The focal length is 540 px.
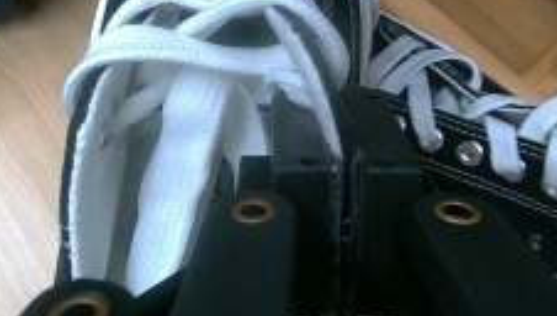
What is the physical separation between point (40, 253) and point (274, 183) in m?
0.209

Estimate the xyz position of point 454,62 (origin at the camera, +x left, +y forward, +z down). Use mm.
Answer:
(-74, 223, -40)

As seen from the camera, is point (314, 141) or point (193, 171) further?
point (193, 171)

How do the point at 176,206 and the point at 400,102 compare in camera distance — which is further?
the point at 400,102

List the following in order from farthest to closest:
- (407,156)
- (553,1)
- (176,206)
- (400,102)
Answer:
(553,1) > (400,102) > (176,206) > (407,156)

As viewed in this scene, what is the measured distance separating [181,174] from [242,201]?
0.042 m

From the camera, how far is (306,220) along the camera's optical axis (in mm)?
85

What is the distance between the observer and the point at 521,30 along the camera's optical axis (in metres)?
0.292

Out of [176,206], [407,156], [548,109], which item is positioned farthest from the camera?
[548,109]

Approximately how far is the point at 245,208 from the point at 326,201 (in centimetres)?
1.4

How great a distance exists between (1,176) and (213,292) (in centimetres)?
24.7

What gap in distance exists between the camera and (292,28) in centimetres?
11.3

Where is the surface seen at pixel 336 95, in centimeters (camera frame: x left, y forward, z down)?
(-1.2, 11.2, -1.3)

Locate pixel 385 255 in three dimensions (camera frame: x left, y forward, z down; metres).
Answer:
(-0.017, 0.085, 0.015)

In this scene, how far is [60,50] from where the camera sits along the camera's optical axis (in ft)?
0.968

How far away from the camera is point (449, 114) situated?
207 mm

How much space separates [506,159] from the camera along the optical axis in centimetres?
19.0

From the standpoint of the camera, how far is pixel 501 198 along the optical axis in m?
0.199

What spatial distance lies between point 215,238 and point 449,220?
32mm

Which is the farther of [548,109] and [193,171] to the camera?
[548,109]

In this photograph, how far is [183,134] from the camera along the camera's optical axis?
0.389 ft

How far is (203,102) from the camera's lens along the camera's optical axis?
0.388ft

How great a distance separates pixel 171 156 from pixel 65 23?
0.223 meters
